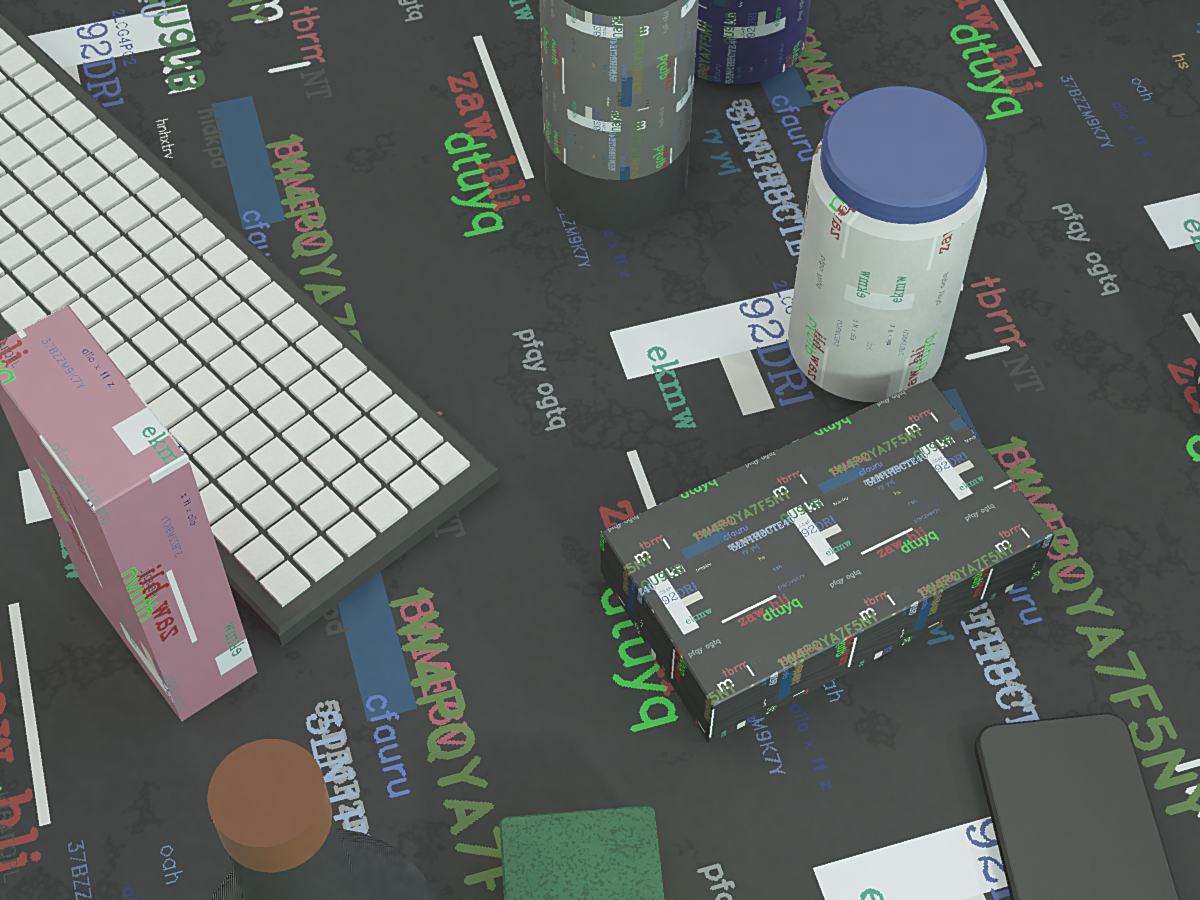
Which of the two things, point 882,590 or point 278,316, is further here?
point 278,316

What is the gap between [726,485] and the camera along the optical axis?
84.9 centimetres

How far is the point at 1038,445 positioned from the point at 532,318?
258mm

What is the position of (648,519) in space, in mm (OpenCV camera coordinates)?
(22, 31, 839)

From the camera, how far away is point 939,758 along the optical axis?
2.678 ft

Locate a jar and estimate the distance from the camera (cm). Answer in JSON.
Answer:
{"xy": [885, 241], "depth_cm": 81.7}

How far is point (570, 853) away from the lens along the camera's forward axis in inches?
29.87

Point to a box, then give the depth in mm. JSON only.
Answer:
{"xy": [125, 509], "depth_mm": 691}

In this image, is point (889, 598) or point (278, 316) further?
point (278, 316)

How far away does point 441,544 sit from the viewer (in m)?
0.876

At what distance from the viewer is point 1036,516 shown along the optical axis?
0.841 meters

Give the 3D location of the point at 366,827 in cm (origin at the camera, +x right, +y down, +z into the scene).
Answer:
(-9.9, 16.0, 79.7)

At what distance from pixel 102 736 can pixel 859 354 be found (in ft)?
1.263

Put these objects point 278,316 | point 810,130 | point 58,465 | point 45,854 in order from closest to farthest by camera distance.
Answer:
point 58,465
point 45,854
point 278,316
point 810,130

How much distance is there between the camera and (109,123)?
1005 mm

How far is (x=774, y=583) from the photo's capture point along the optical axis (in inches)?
32.32

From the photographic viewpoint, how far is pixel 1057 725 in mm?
816

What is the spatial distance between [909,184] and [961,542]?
160 millimetres

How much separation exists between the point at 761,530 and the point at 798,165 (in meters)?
0.258
